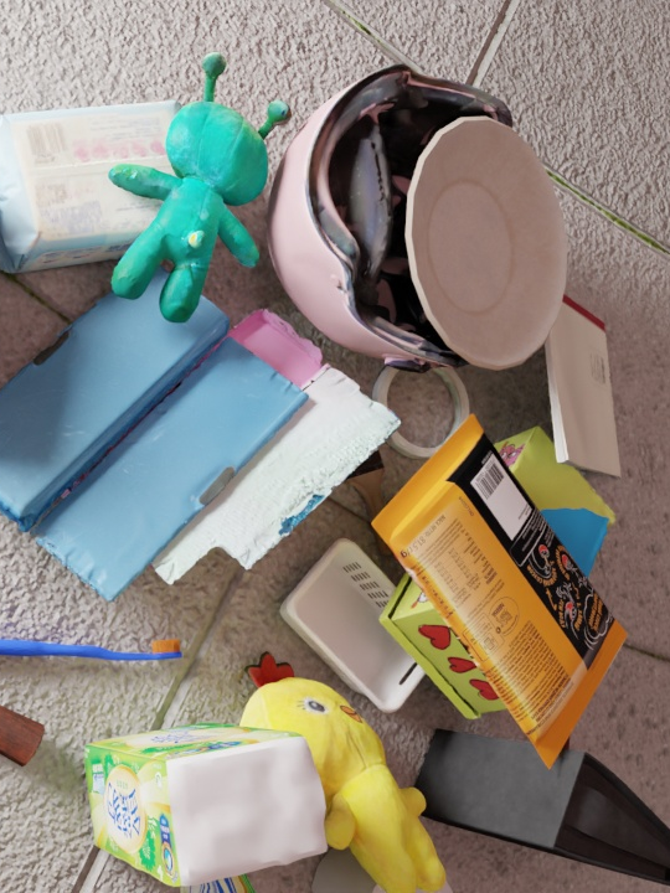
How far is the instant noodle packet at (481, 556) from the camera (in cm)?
85.0
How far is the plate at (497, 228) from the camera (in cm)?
86.3
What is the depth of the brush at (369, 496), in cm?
96.5
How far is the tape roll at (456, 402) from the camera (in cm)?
99.6
